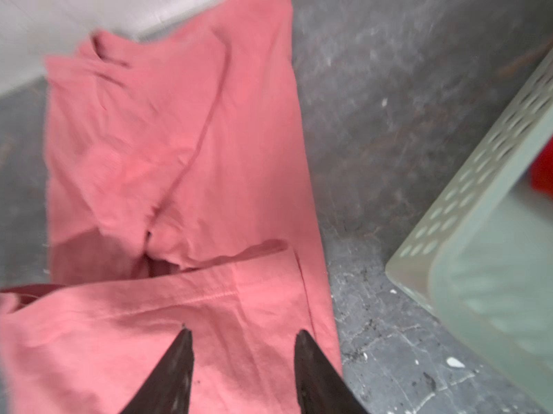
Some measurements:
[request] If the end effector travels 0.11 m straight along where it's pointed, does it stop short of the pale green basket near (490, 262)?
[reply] no
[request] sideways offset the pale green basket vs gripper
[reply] 0.164 m to the right
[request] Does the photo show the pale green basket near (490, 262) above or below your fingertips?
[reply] above
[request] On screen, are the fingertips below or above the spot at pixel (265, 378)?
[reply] above
